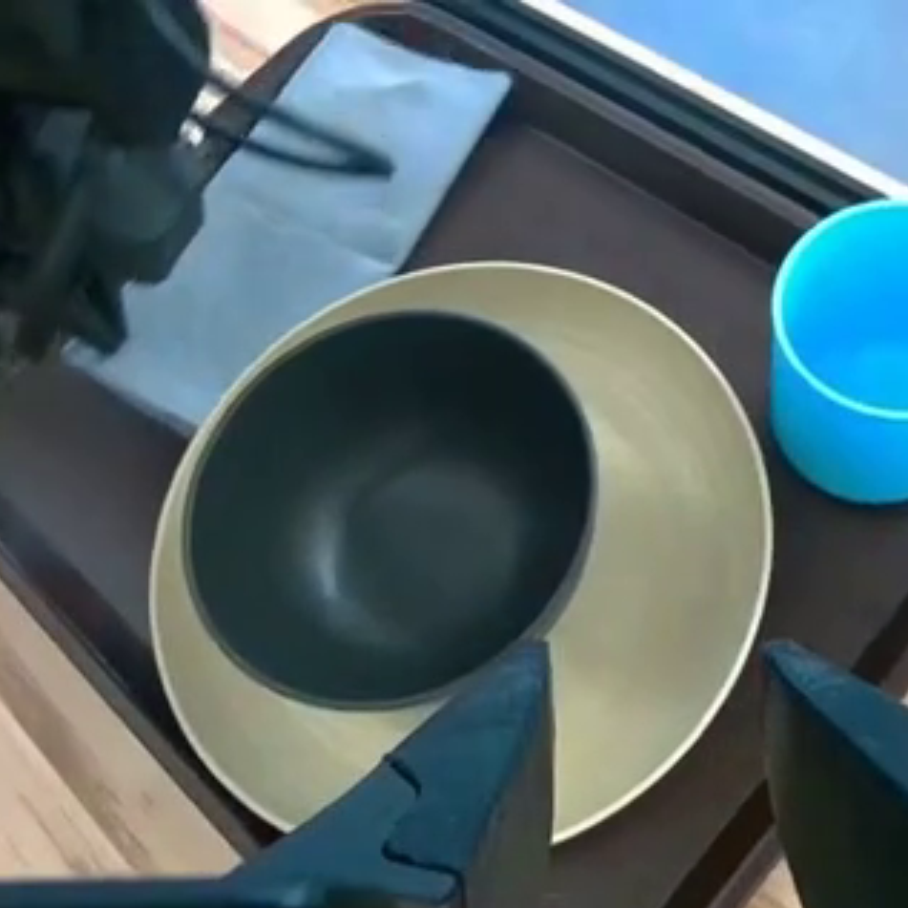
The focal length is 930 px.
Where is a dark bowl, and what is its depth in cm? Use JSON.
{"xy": [388, 511], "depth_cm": 38.2}
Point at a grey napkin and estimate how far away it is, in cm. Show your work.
Position in the image: (307, 233)
Edges: (149, 411), (435, 61)
Size in the image = √((435 − 149)² + (411 − 61)²) = 452 px
Real size ≈ 23.8 cm
Depth = focal length × real size ÷ size in the image = 930 × 23.8 ÷ 452 = 49.0 cm
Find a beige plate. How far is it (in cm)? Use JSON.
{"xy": [651, 640], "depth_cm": 36.6}
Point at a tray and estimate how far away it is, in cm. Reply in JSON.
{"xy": [585, 196], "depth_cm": 46.0}
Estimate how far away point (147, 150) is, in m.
0.325
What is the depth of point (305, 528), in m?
0.371
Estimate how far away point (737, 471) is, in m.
0.365
